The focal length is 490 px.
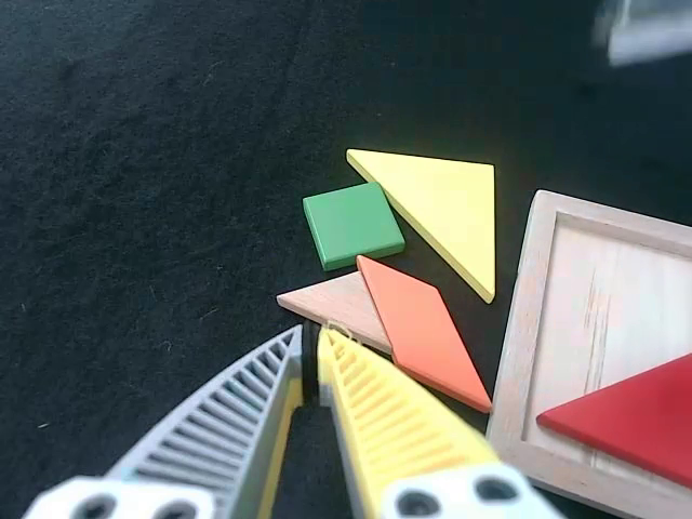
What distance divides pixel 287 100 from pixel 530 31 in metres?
0.147

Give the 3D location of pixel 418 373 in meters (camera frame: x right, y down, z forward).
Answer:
(0.025, 0.039, 0.169)

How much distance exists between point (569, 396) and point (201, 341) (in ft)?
0.430

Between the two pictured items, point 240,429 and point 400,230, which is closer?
point 240,429

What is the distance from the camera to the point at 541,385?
0.555 feet

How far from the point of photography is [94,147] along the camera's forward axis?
236mm

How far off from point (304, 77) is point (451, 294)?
0.484ft

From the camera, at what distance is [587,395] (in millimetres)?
165

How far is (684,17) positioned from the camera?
286mm

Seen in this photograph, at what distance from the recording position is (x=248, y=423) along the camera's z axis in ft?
0.309

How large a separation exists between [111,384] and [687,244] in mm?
228

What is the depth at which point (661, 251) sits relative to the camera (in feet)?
0.653

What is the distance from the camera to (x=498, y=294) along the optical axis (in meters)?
0.190

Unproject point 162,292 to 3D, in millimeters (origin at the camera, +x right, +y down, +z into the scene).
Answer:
(-72, 13, 192)

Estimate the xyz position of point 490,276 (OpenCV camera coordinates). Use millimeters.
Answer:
(56, 6, 188)

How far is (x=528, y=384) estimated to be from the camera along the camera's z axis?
168 millimetres

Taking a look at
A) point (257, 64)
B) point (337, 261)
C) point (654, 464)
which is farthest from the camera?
point (257, 64)

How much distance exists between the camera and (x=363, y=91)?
0.841 ft

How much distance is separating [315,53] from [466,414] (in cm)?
20.8

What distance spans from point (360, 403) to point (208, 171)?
158mm

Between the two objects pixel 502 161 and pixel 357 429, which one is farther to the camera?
pixel 502 161

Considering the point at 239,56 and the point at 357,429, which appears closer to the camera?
the point at 357,429

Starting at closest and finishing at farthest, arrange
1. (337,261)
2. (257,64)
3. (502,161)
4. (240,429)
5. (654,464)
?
1. (240,429)
2. (654,464)
3. (337,261)
4. (502,161)
5. (257,64)
